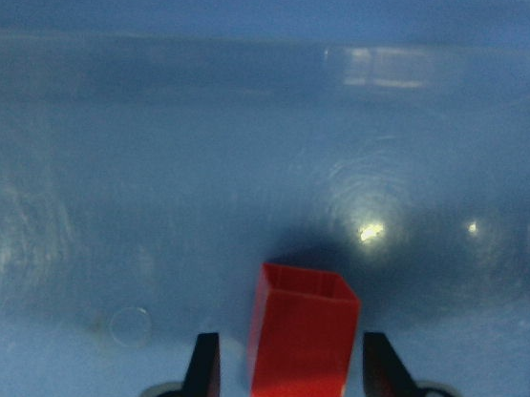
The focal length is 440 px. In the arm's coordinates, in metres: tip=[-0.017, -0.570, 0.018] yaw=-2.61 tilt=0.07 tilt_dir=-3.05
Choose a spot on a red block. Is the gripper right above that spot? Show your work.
Red block: pixel (307, 307)
Spot straight below the gripper: (295, 352)
Error right in the image ≈ 0.002 m
Error up in the image ≈ 0.022 m
Image right, in the arm's axes = (cos(yaw), sin(yaw)) = (cos(-2.61), sin(-2.61)) = (-0.862, -0.507)
Image up, in the arm's axes = (-sin(yaw), cos(yaw)) = (0.507, -0.862)
Move = error right × image right + error up × image up = 0.002 × (-0.862, -0.507) + 0.022 × (0.507, -0.862) = (0.009, -0.020) m
New position = tip + move = (-0.017, -0.570) + (0.009, -0.020) = (-0.008, -0.590) m
Length of the move = √(0.009² + (-0.020)²) = 0.022 m
Lined up (within 0.02 m)? 0.022 ≥ 0.02, so no
